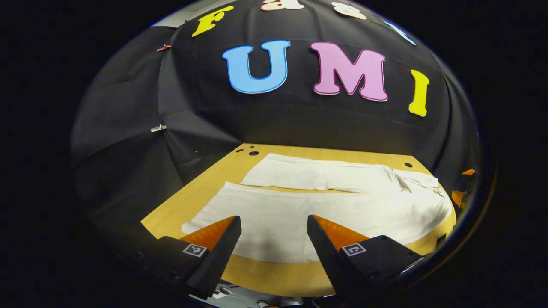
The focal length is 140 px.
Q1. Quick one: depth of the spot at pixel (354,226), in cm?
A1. Close to 25.5 centimeters.

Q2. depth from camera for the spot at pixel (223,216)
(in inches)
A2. The depth is 12.8 inches.

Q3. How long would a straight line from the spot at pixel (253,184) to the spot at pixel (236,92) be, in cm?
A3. roughly 51.1 centimeters

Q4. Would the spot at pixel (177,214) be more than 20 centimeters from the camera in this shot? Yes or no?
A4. yes

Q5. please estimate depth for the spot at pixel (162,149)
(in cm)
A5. It's about 64.3 centimeters away.

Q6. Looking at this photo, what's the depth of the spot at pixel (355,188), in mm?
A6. The spot at pixel (355,188) sits about 392 millimeters away.

